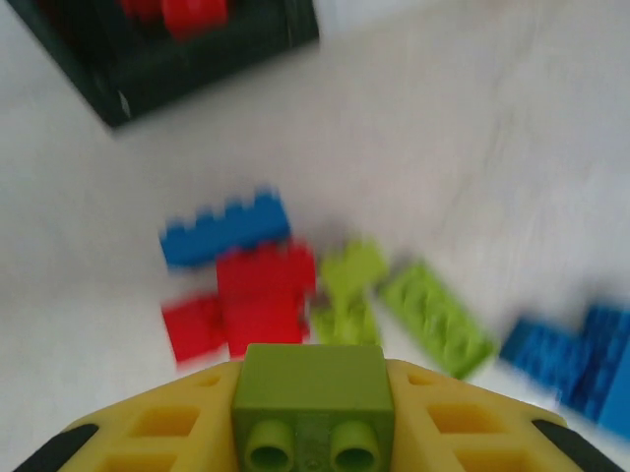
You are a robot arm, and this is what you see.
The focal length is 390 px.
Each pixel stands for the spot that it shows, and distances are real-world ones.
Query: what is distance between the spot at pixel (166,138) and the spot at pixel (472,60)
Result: About 18.7 centimeters.
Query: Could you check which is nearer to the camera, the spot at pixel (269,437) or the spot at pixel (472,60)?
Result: The spot at pixel (269,437), by the look of it.
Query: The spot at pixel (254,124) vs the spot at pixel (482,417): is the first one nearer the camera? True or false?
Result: False
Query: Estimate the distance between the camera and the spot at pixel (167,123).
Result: Roughly 22.8 centimeters from the viewpoint.
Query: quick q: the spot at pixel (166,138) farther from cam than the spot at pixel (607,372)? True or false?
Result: True
